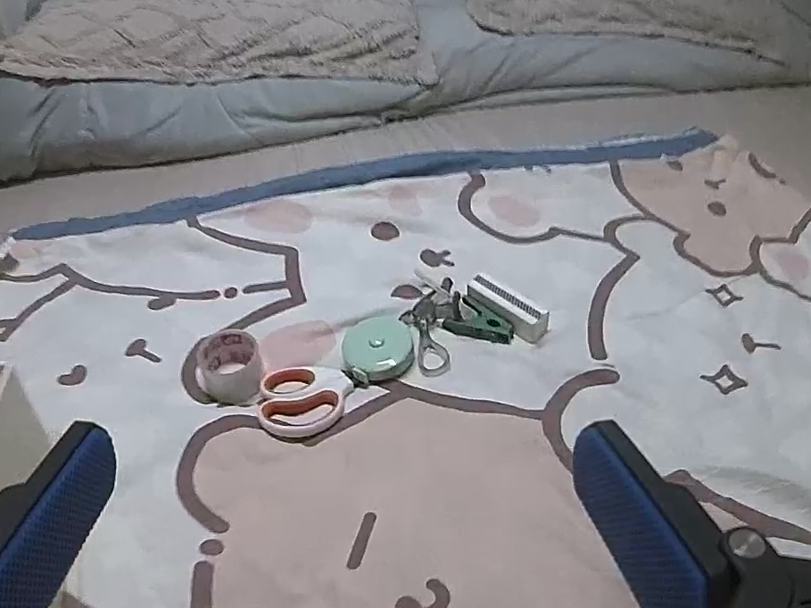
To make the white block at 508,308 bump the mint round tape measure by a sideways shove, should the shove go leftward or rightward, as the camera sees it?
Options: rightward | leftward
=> leftward
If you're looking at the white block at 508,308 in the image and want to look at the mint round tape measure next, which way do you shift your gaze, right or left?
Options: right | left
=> left
